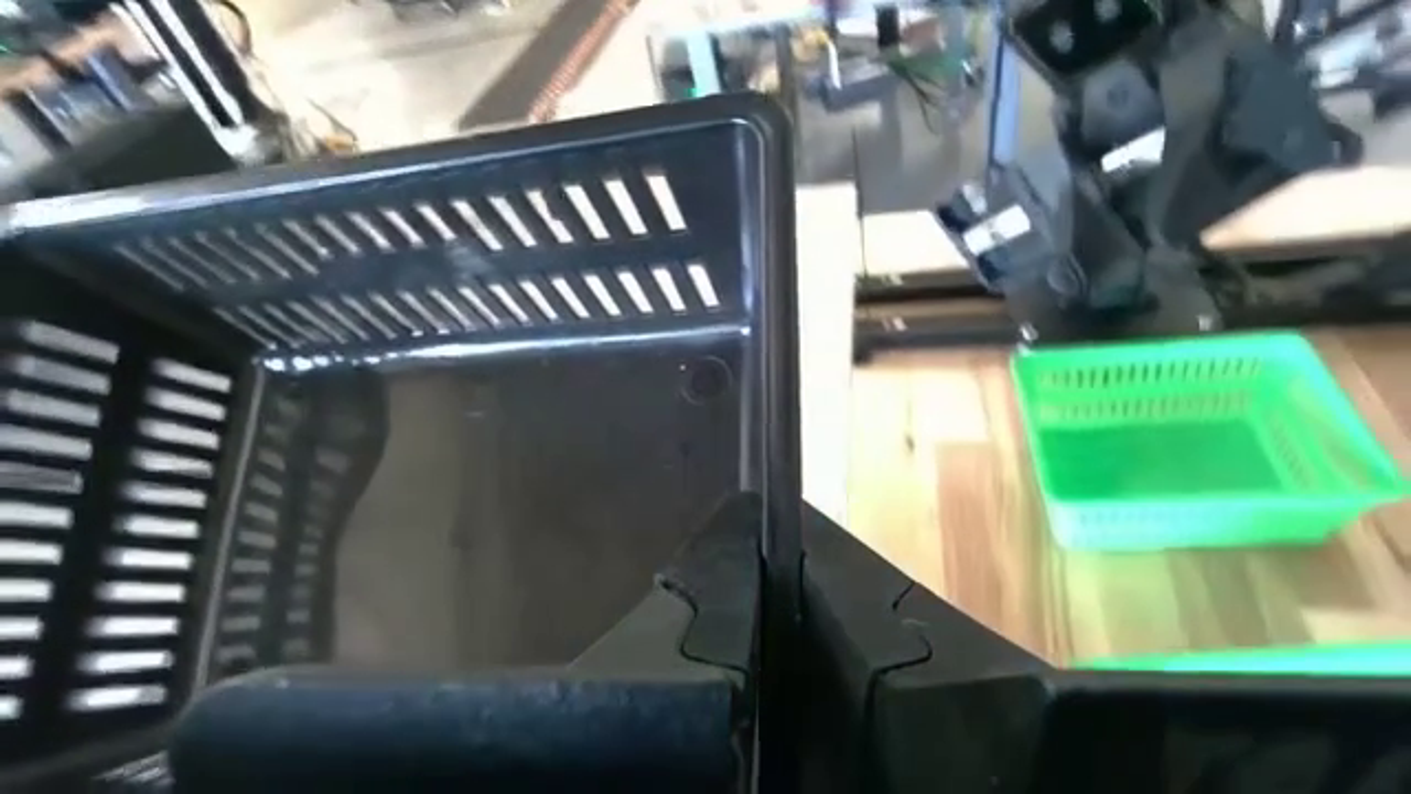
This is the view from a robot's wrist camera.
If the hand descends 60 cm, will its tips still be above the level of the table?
No.
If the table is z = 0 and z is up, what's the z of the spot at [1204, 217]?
15.6 cm.
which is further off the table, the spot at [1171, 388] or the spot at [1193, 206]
The spot at [1193, 206].
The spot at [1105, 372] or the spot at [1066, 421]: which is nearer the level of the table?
The spot at [1066, 421].
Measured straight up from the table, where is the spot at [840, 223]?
14.5 cm.
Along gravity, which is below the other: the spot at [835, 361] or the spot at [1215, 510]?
The spot at [1215, 510].
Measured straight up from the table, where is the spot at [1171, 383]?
2.0 cm.
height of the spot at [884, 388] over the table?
0.0 cm.
